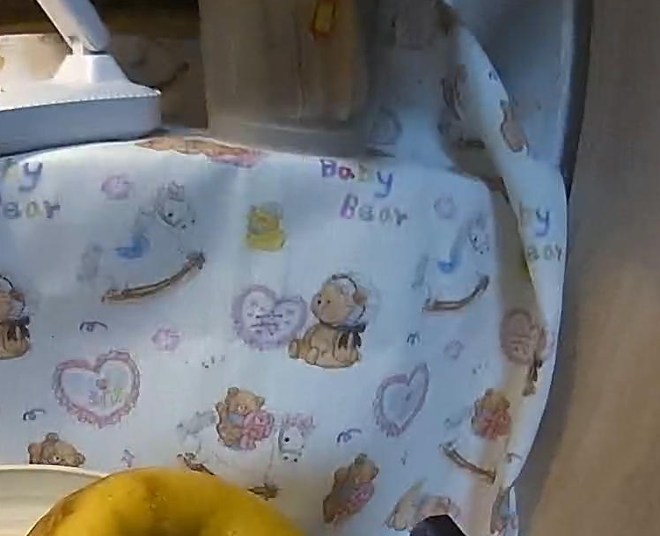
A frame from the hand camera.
Which lies at the greater depth: the point at (104, 262) or the point at (518, 17)? Answer in JSON.
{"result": "point at (518, 17)"}

What is the depth value of the point at (524, 350) (centimetres)? Answer in JSON.
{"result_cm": 23.3}

How far off is the point at (370, 480) from the point at (524, 350) (centimetres)? Answer in JSON.
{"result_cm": 9.0}

How much distance separates the camera from the point at (572, 260) (centimetres)? Answer in JSON.
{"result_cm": 22.6}

How much distance lies between the point at (572, 260) and the point at (104, 262), point to point (centimetres)? Answer in JSON.
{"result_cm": 19.5}

